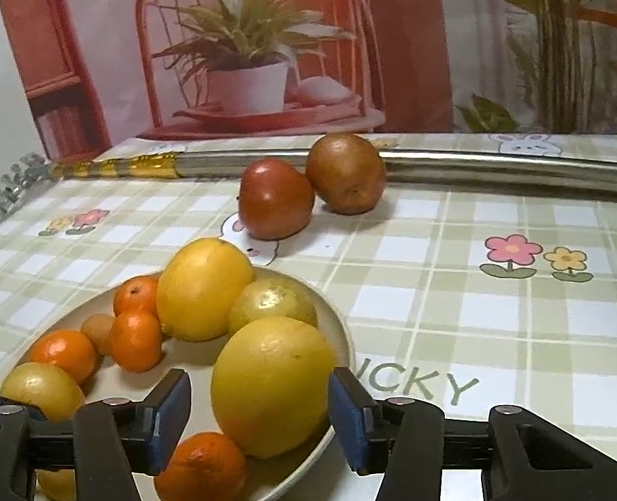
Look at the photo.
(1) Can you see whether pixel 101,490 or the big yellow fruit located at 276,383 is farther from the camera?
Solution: big yellow fruit located at 276,383
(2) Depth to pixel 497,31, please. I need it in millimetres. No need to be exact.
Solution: 637
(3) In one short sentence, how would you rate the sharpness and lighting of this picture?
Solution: The scene is evenly lit and easy to make out, though the image looks a little soft.
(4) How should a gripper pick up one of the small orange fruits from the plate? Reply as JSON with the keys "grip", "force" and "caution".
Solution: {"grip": "close the jaws evenly on opposite sides of the fruit", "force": "gentle", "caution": "avoid squashing it or knocking the neighbouring fruit"}
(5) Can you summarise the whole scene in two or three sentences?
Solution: A gripper reaches over a round plate of yellow and orange fruits on a checked tablecloth decorated with flowers. Two reddish fruits sit together on the cloth beyond the plate, in front of a metallic tube. Behind them is a printed backdrop showing a potted plant on a red chair.
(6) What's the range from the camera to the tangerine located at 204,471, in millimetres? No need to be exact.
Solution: 167
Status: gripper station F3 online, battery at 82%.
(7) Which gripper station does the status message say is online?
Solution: Station F3
